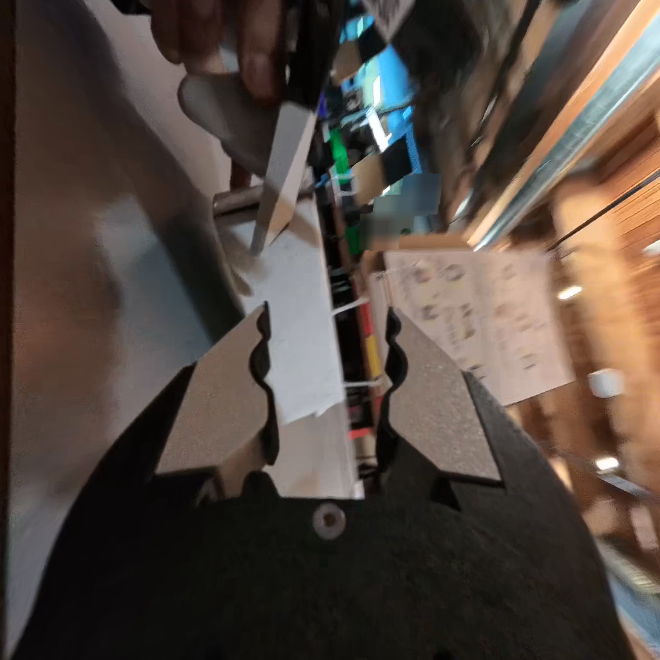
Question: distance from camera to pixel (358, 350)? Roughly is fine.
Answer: Depth: 202cm.

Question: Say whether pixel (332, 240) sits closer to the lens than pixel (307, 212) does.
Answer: Nope.

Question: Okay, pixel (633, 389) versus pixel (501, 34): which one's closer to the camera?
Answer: Looks like pixel (633, 389).

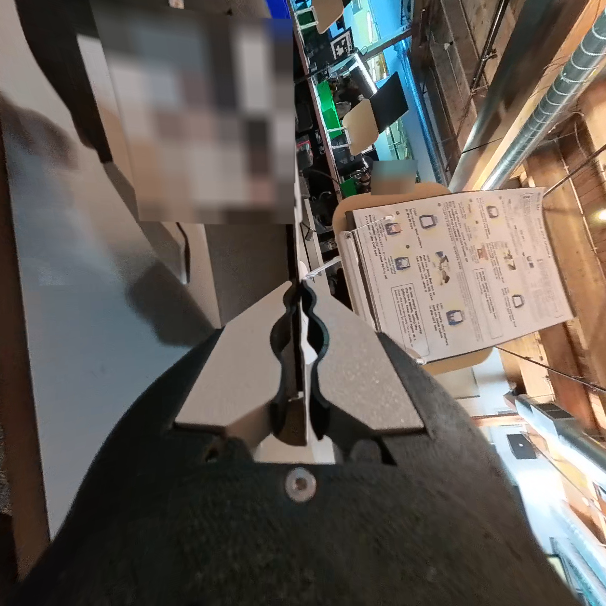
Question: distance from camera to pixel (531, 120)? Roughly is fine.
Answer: Depth: 278cm.

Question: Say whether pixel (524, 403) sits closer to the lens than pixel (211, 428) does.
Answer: Nope.

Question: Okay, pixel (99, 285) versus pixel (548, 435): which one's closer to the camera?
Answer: Looks like pixel (99, 285).

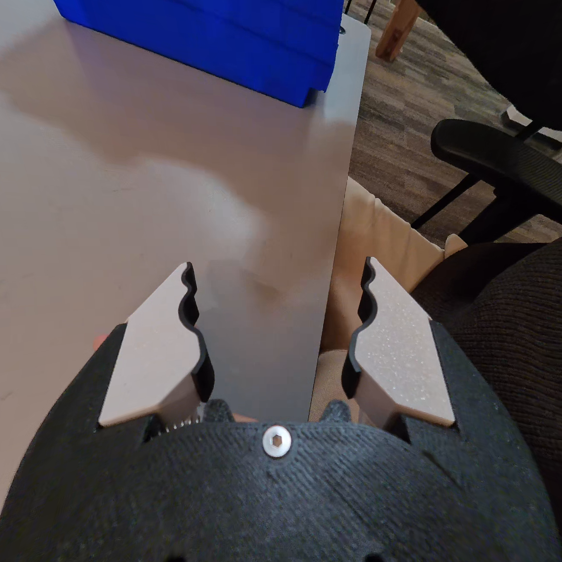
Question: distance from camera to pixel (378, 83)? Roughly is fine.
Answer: Depth: 195cm.

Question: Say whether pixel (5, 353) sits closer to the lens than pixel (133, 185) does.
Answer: Yep.

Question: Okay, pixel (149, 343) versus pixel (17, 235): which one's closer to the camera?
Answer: Looks like pixel (149, 343).

